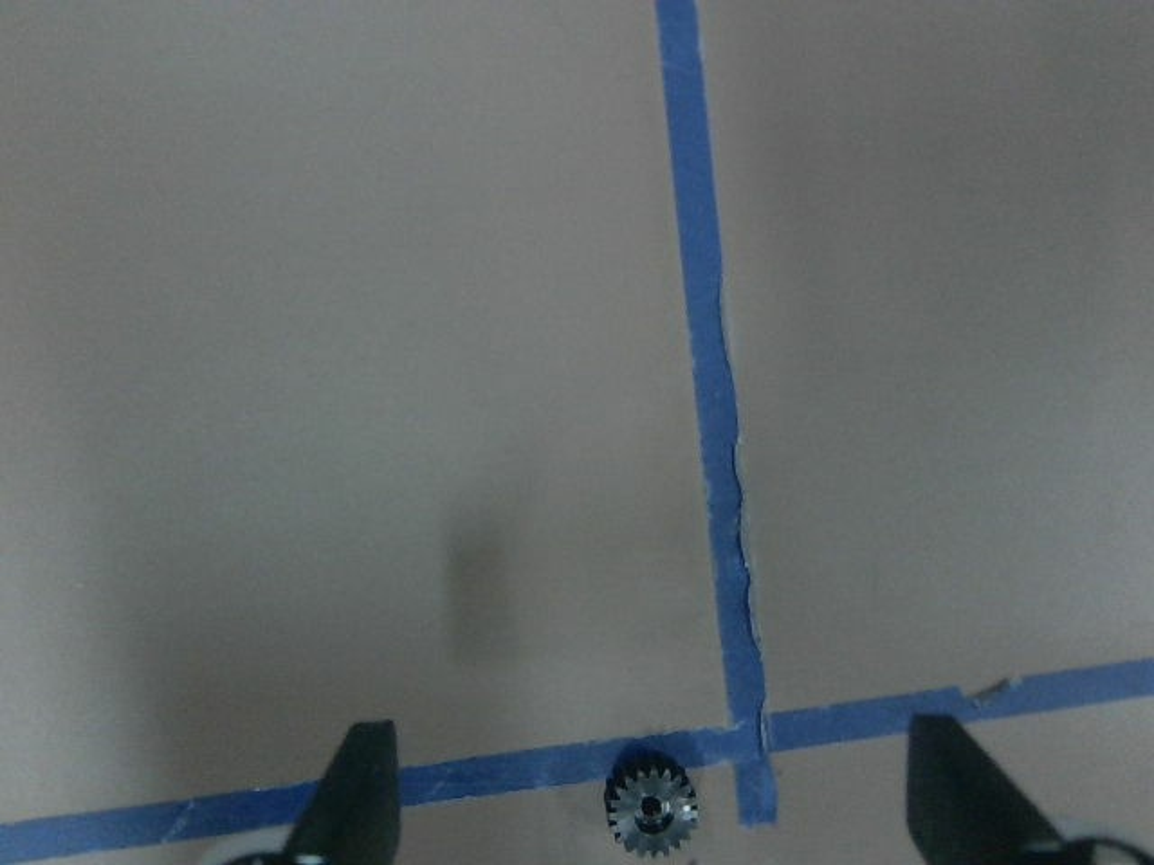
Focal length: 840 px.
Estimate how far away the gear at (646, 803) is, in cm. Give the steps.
Physical span ~ 2.2 cm
Opposite edges: (607, 807), (697, 800)
Span in pixels = sqrt((697 - 607)**2 + (807 - 800)**2) = 90 px
Distance = focal length * physical span / span in pixels = 840 * 2.2 / 90 = 20.5 cm
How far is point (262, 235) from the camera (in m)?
0.194
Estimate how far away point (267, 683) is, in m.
0.200
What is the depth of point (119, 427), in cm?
19.5
